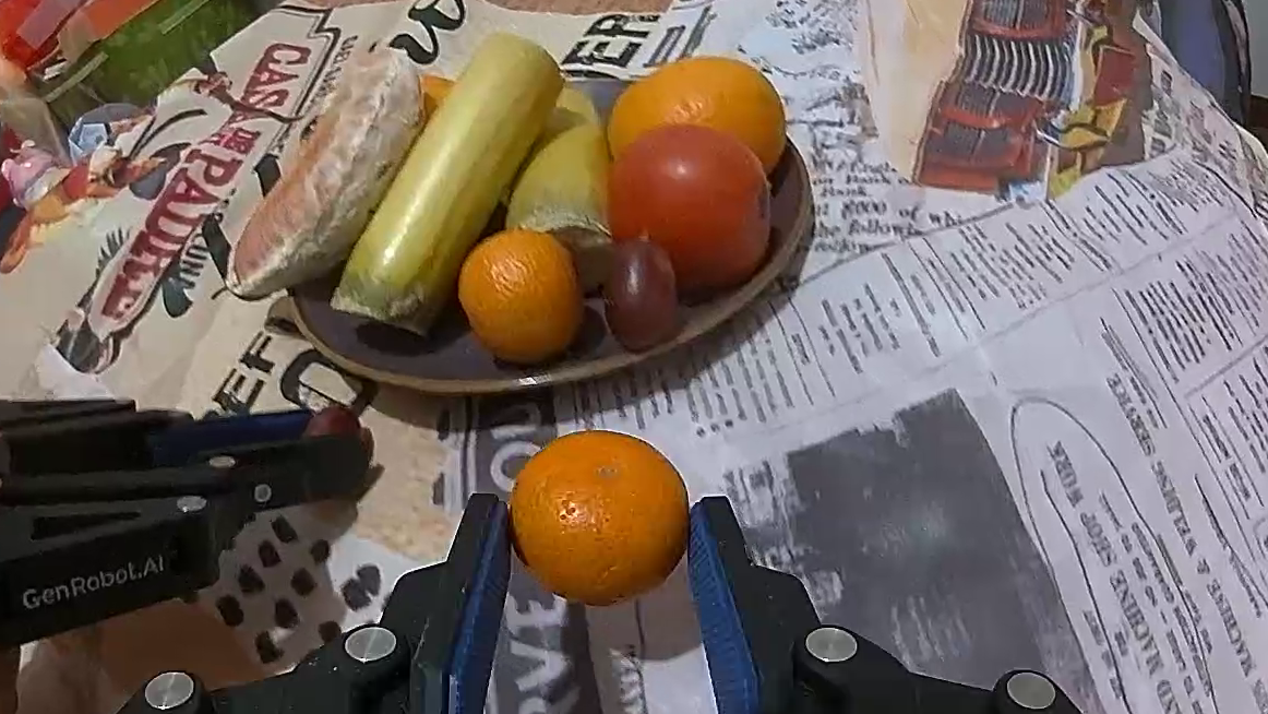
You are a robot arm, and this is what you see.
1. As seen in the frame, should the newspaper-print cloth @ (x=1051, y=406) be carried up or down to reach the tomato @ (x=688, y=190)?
up
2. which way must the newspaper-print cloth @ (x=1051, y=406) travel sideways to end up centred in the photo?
left
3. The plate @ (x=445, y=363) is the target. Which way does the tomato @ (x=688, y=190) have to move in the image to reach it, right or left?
left
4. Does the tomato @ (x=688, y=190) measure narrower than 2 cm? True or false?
False.
